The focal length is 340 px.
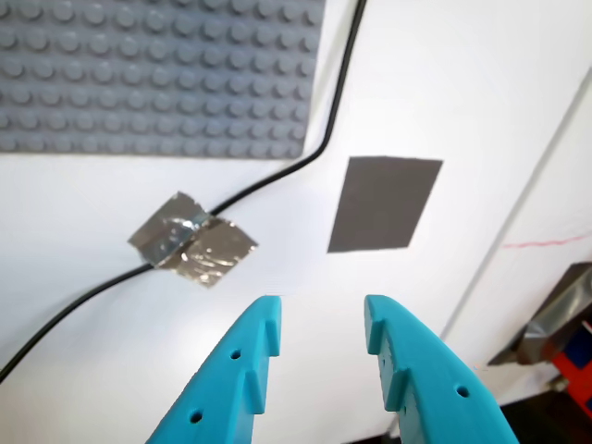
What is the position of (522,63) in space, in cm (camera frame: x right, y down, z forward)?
(9.5, -7.3, 14.1)

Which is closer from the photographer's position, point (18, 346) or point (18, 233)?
point (18, 233)

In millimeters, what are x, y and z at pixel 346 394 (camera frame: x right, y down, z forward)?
(47, 118, 272)

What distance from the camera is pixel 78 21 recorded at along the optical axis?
0.096m

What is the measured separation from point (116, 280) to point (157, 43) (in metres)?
0.093

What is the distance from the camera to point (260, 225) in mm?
151

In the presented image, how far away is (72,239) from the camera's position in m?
0.137

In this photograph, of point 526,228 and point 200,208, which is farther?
point 526,228

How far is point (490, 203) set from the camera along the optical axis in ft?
0.599

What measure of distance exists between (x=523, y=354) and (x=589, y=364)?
0.052 m

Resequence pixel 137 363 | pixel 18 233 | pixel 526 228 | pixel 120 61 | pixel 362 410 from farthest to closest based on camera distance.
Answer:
pixel 362 410, pixel 526 228, pixel 137 363, pixel 18 233, pixel 120 61

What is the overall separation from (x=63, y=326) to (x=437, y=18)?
193 millimetres

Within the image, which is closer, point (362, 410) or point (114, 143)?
point (114, 143)

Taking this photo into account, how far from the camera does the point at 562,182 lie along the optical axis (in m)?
0.189

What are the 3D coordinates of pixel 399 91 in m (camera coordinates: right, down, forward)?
(0.043, -0.058, 0.133)

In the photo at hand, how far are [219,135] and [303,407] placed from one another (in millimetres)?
219

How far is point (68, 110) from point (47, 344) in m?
0.107

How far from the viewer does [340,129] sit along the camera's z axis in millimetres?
135

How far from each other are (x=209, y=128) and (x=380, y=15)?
6.8 centimetres

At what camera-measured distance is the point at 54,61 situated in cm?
10.1

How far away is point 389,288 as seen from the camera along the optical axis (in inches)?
8.02

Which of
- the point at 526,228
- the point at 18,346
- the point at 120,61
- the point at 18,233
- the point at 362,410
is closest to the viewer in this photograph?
the point at 120,61

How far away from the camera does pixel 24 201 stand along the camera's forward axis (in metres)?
0.125
